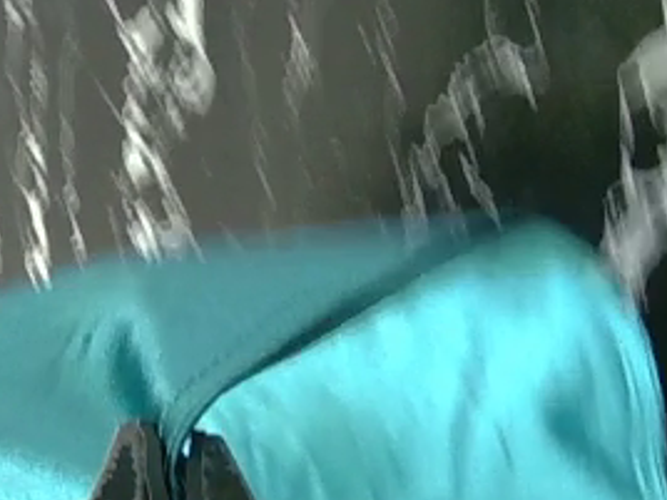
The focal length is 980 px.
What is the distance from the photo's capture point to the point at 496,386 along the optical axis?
0.932 ft

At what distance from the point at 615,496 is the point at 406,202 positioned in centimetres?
10.7

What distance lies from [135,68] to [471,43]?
0.170 meters

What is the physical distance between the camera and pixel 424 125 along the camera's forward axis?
30.7 cm

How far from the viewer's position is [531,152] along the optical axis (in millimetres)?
283

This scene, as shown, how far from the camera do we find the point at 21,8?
46.8cm

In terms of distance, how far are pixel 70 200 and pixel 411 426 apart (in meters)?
0.232

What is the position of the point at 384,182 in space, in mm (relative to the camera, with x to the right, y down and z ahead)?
(15, -21, 321)

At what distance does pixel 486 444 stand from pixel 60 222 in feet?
0.860

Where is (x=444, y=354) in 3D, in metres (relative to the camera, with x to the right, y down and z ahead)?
(0.031, 0.030, 0.287)

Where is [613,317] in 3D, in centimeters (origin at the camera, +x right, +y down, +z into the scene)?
(7.2, 1.8, 26.5)

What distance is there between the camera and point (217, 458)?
0.122m

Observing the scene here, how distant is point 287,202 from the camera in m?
0.354

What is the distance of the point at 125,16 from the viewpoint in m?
0.408

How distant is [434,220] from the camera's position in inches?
12.20

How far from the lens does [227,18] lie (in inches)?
14.29

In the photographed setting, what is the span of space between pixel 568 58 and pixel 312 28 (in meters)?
0.096
